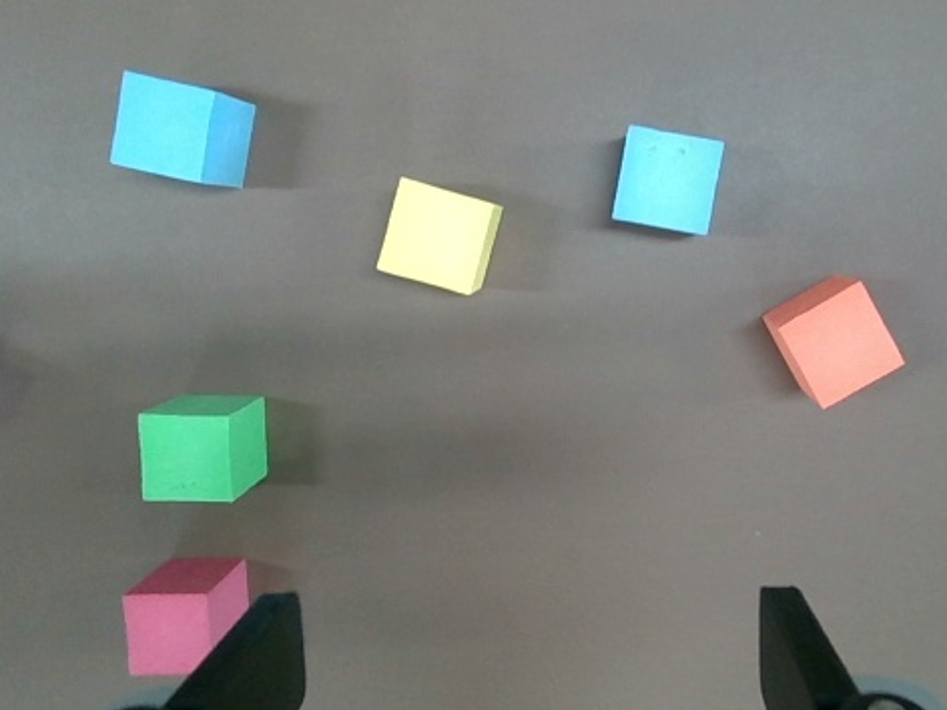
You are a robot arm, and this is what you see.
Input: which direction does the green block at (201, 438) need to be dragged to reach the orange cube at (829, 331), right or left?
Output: right
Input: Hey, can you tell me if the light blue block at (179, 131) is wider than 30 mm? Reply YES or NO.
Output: YES
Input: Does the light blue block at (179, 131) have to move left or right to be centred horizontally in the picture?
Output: right
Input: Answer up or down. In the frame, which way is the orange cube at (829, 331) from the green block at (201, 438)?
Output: up
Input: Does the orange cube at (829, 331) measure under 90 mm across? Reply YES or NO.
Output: YES
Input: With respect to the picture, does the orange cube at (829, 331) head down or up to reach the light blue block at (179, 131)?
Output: up
